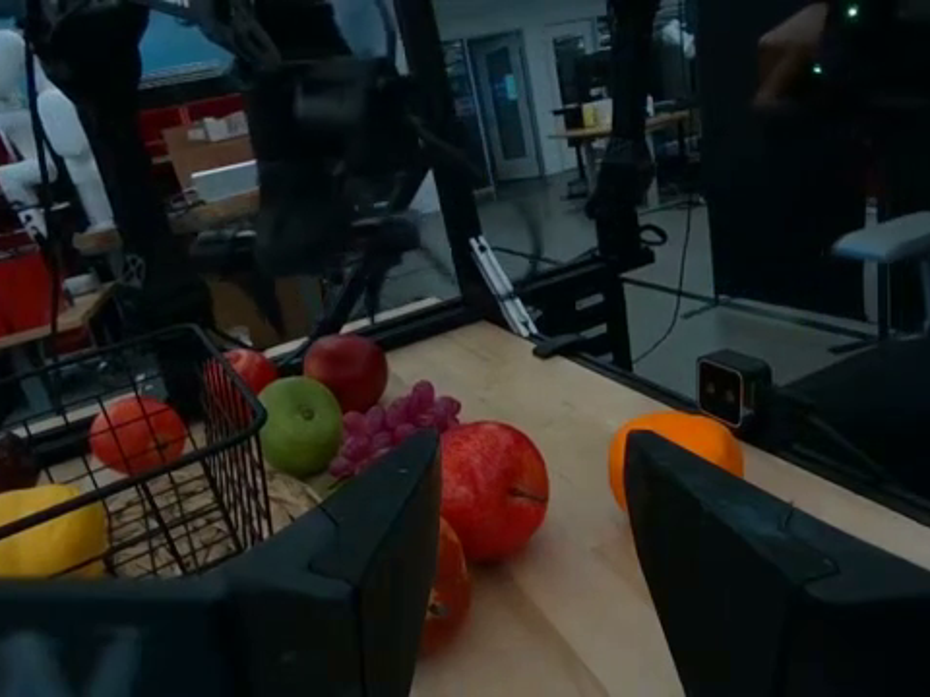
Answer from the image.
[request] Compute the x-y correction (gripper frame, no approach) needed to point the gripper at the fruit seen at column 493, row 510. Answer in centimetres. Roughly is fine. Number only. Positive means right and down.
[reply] -1, 15
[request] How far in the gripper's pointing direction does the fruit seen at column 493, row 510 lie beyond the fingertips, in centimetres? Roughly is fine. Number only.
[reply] 21
